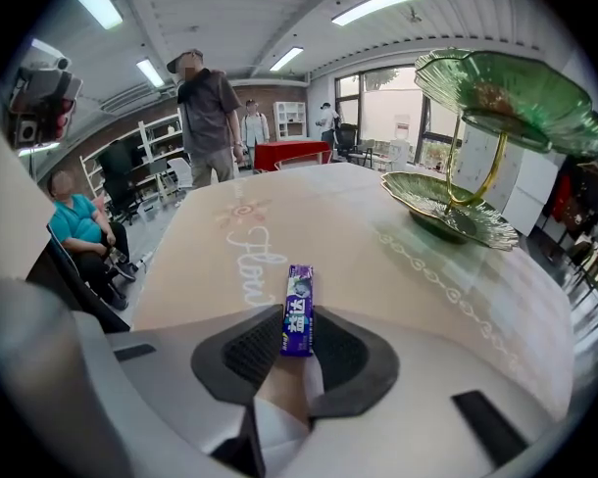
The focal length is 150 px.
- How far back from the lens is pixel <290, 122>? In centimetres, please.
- Maybe 399.2 centimetres.
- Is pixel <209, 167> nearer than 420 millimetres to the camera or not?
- no
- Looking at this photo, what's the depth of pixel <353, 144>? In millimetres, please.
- Approximately 3322 millimetres.
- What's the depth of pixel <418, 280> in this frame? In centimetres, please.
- Somewhere near 12.3 centimetres.
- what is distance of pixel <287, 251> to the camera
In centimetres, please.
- The camera is 16.9 centimetres from pixel <287, 251>.
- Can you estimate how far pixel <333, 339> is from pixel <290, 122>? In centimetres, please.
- Around 543.9 centimetres.
